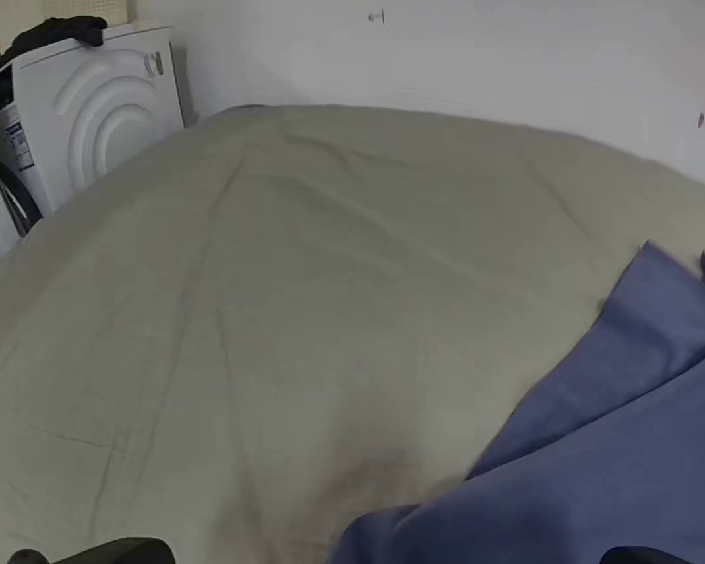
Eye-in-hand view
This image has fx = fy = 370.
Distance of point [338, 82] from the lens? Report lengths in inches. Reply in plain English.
From where the picture was taken, point [338, 82] is about 40.9 in away.
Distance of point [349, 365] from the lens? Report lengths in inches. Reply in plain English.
From where the picture was taken, point [349, 365] is about 9.2 in away.
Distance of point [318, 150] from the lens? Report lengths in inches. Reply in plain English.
From where the picture was taken, point [318, 150] is about 23.2 in away.
